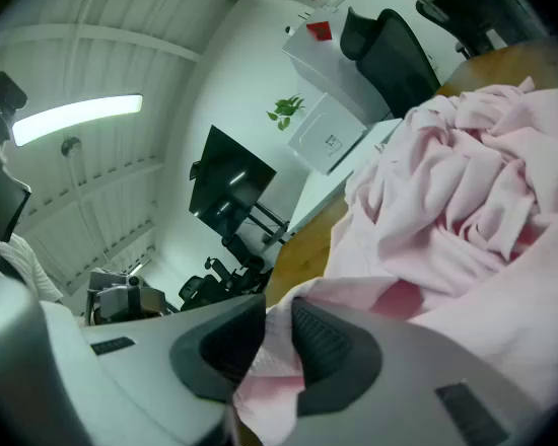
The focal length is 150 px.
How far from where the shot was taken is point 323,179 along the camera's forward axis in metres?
0.76

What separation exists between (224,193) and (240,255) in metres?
1.25

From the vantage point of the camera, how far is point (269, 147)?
1.61 metres

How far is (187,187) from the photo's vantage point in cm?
220.9

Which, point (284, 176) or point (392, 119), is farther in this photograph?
point (284, 176)

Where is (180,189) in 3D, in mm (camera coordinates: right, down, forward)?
(-1664, -572, 2265)

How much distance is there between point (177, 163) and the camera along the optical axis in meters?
2.03

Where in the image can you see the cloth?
[476,199]

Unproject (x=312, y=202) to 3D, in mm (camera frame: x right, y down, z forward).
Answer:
(147, -90, 647)

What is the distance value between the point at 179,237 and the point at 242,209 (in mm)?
2289

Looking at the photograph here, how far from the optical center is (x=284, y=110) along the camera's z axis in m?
0.75

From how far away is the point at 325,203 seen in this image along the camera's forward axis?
55.7 centimetres

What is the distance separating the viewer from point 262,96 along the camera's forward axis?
4.342 ft

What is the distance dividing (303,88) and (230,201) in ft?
4.48

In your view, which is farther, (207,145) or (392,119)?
(207,145)

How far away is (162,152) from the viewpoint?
6.462 feet

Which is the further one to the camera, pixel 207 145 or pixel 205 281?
pixel 205 281

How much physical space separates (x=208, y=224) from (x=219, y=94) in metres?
1.61
